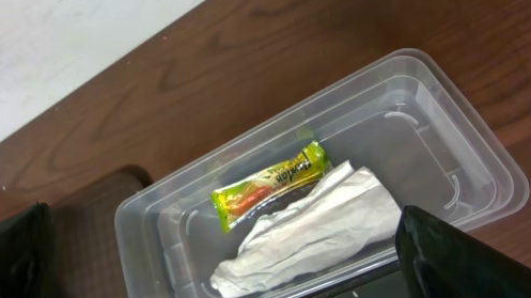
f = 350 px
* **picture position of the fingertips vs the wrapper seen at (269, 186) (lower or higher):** lower
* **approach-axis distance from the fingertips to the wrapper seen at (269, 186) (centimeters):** 22.1
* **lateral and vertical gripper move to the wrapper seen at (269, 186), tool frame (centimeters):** right 4.8, down 15.1
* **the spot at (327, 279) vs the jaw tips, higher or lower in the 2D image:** lower
